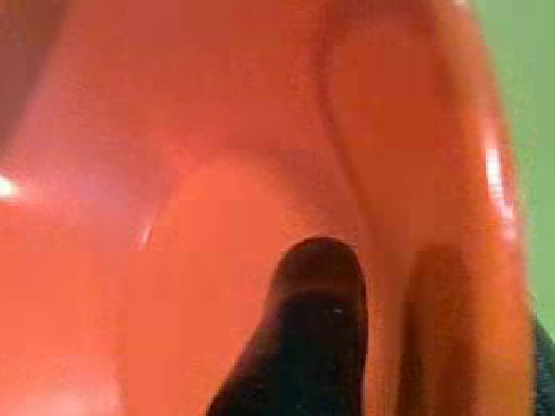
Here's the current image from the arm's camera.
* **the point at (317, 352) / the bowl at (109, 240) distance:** 11.8cm.
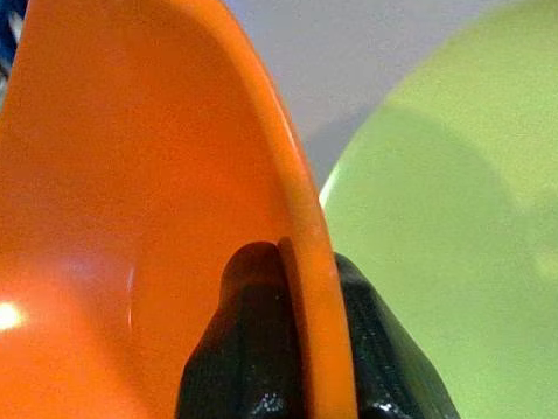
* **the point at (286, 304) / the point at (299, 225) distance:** 1.3cm.
